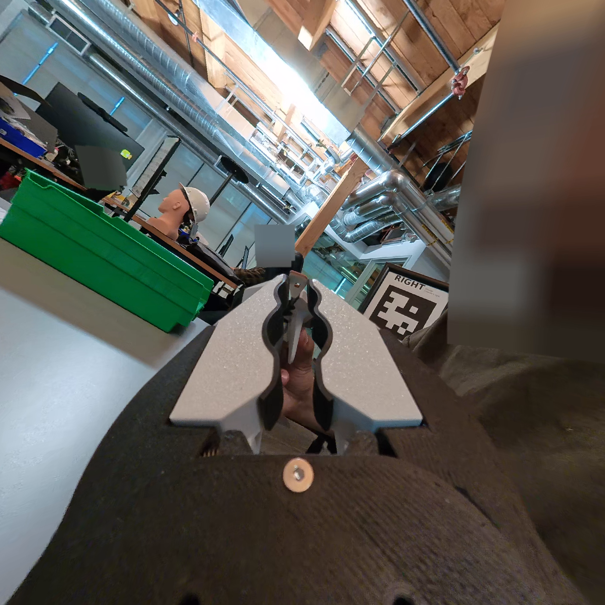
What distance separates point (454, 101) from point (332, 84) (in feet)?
3.957

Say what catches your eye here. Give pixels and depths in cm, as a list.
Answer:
- green bin (98, 249): 38.4 cm

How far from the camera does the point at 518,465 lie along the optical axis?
7.88 inches

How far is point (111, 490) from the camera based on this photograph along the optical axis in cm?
5.1

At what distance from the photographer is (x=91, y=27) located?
395.2cm

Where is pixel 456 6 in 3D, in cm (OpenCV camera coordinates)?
(116.0, -223.7, 191.6)

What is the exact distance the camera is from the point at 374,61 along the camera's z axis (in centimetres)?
250.1

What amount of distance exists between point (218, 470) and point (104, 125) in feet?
22.792

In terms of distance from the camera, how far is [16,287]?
27.7 centimetres

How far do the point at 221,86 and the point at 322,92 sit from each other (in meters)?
2.931

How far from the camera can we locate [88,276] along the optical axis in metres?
0.389

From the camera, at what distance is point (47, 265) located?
1.226ft

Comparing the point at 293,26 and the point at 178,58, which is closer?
the point at 293,26

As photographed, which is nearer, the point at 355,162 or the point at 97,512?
the point at 97,512

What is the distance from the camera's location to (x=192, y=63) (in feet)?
14.006

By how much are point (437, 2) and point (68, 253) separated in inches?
120.79

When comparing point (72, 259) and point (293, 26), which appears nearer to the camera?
point (72, 259)

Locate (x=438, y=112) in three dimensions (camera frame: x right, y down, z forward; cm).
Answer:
(141.4, -197.6, 264.6)
